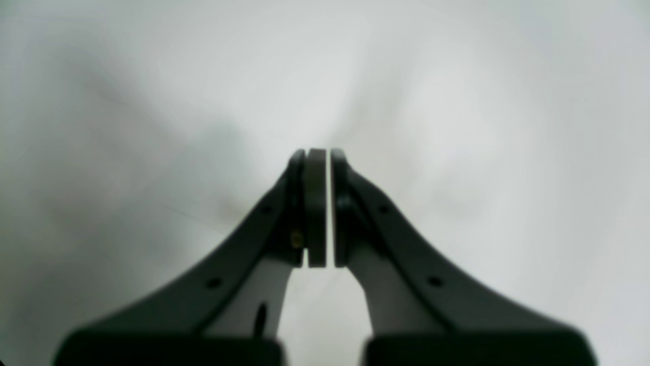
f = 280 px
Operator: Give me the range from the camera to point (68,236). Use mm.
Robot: Point (68,236) sits about 197 millimetres away.
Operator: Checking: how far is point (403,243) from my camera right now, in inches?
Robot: 2.8 inches or so.
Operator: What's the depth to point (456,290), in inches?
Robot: 2.2 inches.
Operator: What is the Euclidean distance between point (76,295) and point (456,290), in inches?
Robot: The distance is about 9.8 inches.
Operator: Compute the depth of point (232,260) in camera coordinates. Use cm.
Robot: Roughly 6.5 centimetres from the viewpoint.
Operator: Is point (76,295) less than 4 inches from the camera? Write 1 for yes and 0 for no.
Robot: 0
